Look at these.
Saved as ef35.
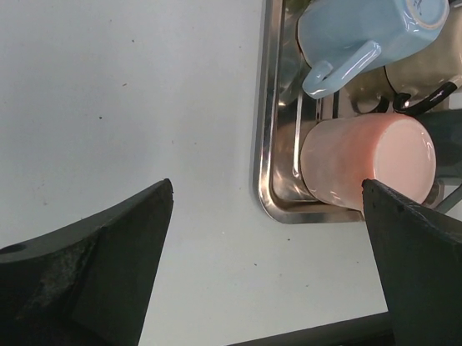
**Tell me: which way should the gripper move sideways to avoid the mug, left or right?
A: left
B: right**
A

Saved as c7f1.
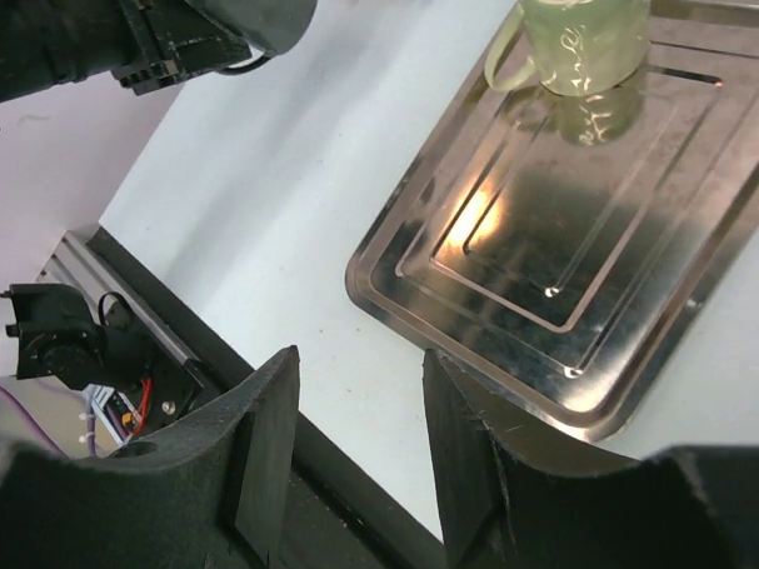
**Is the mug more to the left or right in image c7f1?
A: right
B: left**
A

